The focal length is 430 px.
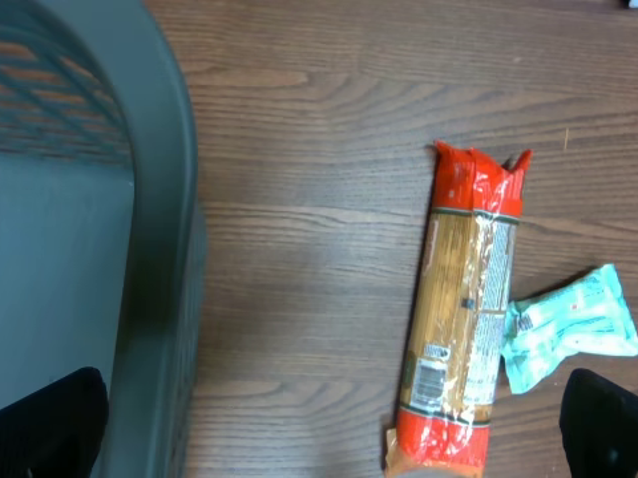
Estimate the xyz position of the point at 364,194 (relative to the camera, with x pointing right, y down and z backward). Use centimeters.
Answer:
(4.3, -4.1, -40.0)

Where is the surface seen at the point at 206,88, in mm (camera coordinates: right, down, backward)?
(-101, -136, -390)

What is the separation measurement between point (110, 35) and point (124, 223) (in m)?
0.271

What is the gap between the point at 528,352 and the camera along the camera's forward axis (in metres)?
0.384

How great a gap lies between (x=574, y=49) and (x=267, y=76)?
0.977 ft

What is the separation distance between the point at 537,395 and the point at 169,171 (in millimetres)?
419

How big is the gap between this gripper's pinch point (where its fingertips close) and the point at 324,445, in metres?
0.345

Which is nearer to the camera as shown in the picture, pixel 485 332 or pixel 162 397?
pixel 162 397

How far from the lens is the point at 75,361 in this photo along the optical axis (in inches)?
14.48

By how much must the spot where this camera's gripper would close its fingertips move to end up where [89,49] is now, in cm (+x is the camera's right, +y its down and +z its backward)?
(-6.9, -9.0, -3.3)

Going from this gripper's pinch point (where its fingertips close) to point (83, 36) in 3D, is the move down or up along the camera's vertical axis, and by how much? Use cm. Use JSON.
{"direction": "up", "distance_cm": 9.4}

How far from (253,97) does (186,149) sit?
0.282m

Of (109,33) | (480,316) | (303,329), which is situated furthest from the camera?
(303,329)

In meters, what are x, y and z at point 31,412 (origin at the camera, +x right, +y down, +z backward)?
(-0.050, 0.030, -0.076)

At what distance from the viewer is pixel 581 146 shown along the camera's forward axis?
16.25 inches

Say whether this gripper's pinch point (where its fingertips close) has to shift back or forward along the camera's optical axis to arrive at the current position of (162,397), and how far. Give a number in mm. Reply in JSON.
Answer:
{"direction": "forward", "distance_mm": 40}

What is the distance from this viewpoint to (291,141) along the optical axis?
39.5 cm

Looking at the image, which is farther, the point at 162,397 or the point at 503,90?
the point at 503,90

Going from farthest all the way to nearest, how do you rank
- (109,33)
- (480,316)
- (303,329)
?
(303,329)
(480,316)
(109,33)

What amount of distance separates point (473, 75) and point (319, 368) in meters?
0.312

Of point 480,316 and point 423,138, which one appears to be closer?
point 480,316

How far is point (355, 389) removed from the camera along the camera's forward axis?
40.2 centimetres

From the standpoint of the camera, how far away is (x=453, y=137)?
40.5 centimetres

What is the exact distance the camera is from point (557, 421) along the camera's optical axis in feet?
0.281

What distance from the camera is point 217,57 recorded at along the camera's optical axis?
0.390 metres

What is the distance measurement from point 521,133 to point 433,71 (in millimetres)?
103

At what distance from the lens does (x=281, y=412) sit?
39.8cm
